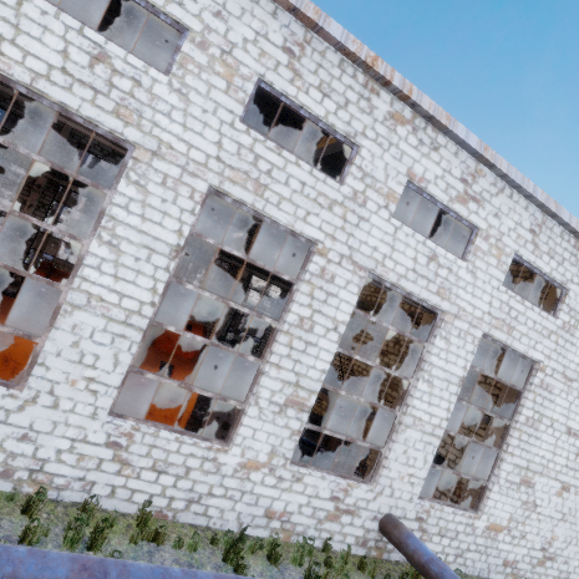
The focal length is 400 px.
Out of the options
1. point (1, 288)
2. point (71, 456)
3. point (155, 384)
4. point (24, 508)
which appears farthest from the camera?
point (1, 288)

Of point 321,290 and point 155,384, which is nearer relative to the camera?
point 321,290

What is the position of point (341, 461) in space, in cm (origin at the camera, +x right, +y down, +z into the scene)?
(206, 709, 1715)

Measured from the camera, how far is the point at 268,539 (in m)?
9.46

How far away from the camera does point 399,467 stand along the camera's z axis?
451 inches

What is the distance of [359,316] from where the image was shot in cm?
2290

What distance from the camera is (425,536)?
12274 millimetres

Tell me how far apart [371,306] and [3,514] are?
18.5 metres

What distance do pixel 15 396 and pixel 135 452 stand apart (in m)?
2.58

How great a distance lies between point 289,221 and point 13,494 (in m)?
7.57

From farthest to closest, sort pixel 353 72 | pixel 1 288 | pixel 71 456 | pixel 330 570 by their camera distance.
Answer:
pixel 1 288
pixel 330 570
pixel 353 72
pixel 71 456

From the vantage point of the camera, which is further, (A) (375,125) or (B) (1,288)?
(B) (1,288)

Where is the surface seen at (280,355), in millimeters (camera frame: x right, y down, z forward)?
(-250, 1509, 9326)

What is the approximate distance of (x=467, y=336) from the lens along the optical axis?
12.0 meters

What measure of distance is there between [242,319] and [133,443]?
137 ft

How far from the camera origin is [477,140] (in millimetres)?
10890

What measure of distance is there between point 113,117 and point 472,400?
15.2 metres

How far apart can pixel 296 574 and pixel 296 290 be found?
6.21m

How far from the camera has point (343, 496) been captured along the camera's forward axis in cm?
1070

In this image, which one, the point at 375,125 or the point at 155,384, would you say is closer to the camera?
the point at 375,125

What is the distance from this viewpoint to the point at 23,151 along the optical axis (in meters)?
6.56

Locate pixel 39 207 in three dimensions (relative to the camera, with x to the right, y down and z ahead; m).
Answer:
(-14.67, -4.83, 21.69)

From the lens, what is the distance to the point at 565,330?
1399 centimetres
